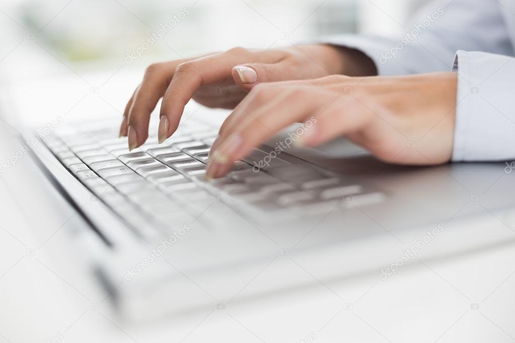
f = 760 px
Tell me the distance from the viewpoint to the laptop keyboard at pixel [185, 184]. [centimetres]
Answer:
40.3 centimetres
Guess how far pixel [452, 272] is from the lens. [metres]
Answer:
0.339 metres
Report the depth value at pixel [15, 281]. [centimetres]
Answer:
35.1 centimetres
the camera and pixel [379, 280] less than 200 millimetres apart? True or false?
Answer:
false
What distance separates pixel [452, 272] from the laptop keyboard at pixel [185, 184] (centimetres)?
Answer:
14.5 centimetres
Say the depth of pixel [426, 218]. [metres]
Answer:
0.351 metres
